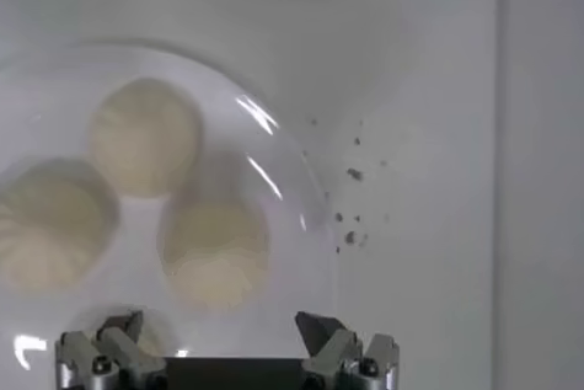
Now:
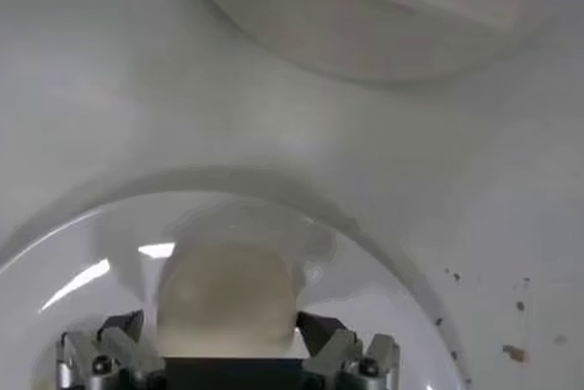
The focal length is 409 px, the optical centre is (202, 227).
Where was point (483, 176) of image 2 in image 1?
[328, 48]
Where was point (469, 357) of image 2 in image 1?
[325, 177]
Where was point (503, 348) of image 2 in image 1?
[347, 170]
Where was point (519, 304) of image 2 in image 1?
[356, 140]
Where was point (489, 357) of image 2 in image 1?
[339, 177]
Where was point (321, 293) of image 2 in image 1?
[215, 130]
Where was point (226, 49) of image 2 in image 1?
out of view
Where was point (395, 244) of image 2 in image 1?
[268, 97]
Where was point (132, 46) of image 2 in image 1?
out of view
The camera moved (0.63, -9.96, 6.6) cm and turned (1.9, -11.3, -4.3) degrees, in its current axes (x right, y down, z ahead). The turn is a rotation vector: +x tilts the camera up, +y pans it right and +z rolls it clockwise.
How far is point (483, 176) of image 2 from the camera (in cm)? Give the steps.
Match in image 1: (328, 48)
Lens distortion: small
Without the rotation = (328, 48) rotated by (-1.9, 11.3, 4.3) degrees = (435, 63)
Shift in y = 63 − 176 = -113 px
Pixels from centre = 63 − 227 = -164 px
Depth = (focal length × move down − pixels from centre × move ahead) ÷ shift = (409 × (-9.96) − (-164) × 6.6) ÷ (-113) = (-4073.64 − (-1082.4)) ÷ (-113) = -2991.24 ÷ (-113) = 26.5 cm
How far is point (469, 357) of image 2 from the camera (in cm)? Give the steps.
Match in image 1: (325, 177)
Lens distortion: small
Without the rotation = (325, 177) rotated by (-1.9, 11.3, 4.3) degrees = (422, 200)
Shift in y = 200 − 357 = -157 px
Pixels from centre = 200 − 227 = -27 px
Depth = (focal length × move down − pixels from centre × move ahead) ÷ shift = (409 × (-9.96) − (-27) × 6.6) ÷ (-157) = (-4073.64 − (-178.2)) ÷ (-157) = -3895.44 ÷ (-157) = 24.8 cm
